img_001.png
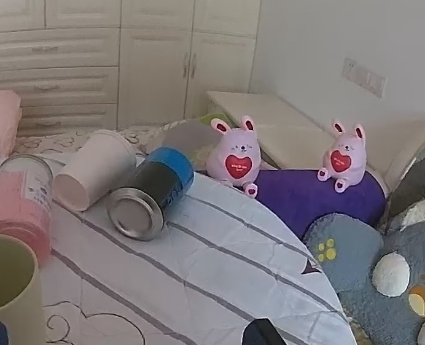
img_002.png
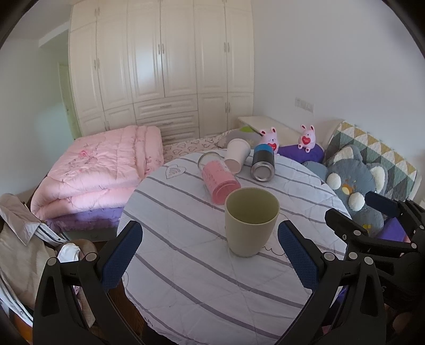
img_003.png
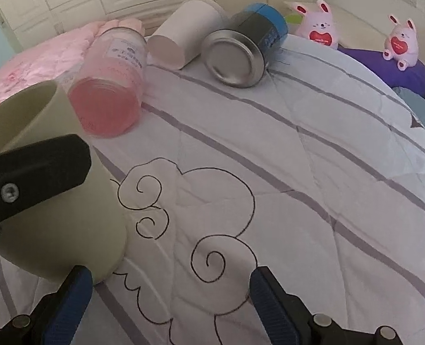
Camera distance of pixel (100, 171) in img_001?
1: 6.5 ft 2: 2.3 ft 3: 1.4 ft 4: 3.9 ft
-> 3: 1.4 ft
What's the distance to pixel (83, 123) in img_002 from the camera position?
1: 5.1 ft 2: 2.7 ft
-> 1: 5.1 ft
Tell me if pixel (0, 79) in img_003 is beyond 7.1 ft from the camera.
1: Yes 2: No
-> 2: No
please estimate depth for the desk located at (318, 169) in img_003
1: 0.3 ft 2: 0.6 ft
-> 2: 0.6 ft
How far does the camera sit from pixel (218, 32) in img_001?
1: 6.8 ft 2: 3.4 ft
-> 1: 6.8 ft
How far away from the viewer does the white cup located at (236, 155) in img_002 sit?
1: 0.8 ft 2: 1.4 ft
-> 2: 1.4 ft
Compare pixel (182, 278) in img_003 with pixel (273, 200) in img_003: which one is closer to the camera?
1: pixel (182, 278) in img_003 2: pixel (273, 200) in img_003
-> 1: pixel (182, 278) in img_003
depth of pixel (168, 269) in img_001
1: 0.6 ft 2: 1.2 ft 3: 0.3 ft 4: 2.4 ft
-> 2: 1.2 ft
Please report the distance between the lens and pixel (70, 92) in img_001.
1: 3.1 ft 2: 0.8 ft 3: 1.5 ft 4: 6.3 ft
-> 4: 6.3 ft
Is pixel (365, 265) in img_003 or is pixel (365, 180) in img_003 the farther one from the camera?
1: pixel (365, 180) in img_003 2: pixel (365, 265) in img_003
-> 1: pixel (365, 180) in img_003
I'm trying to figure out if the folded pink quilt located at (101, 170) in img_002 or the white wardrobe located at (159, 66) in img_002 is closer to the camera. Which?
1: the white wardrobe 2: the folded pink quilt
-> 2: the folded pink quilt
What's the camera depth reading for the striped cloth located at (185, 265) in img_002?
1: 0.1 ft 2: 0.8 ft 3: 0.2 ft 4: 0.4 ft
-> 2: 0.8 ft
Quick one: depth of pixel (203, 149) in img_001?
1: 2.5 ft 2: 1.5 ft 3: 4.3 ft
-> 3: 4.3 ft
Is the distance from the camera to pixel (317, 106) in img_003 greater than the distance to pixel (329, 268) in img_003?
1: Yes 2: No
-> 1: Yes
